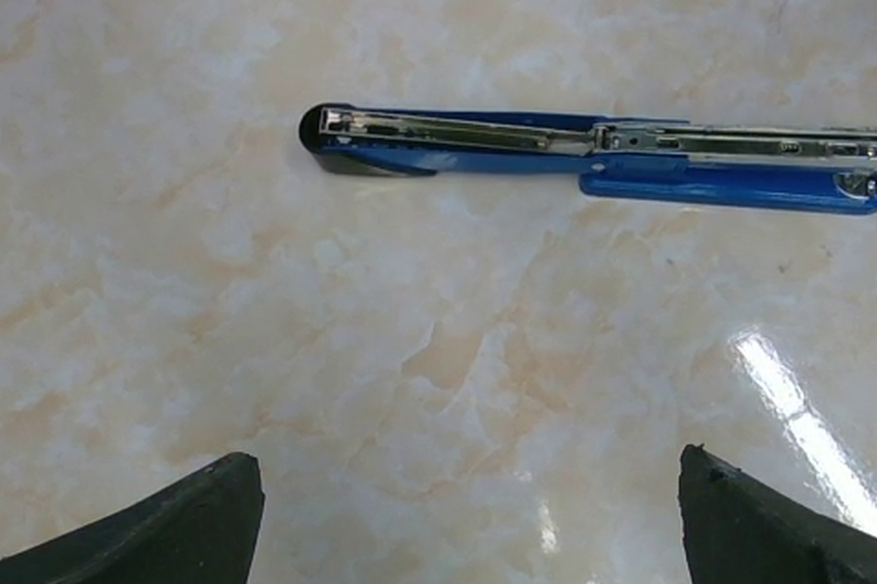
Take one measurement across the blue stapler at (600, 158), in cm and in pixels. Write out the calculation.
Actual size ≈ 3.7 cm
Edge pixels: (599, 195), (602, 116)
Apparent size = √((602 - 599)² + (195 - 116)²) = 79 px
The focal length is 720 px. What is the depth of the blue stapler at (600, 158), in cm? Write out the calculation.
Distance = focal length × actual size / apparent size = 720 × 3.7 / 79 = 33.7 cm
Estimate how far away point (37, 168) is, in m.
0.379
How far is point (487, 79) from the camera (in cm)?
37.2
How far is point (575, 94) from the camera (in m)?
0.368
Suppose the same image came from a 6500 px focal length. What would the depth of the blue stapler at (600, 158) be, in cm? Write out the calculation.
Distance = focal length × actual size / apparent size = 6500 × 3.7 / 79 = 304.4 cm
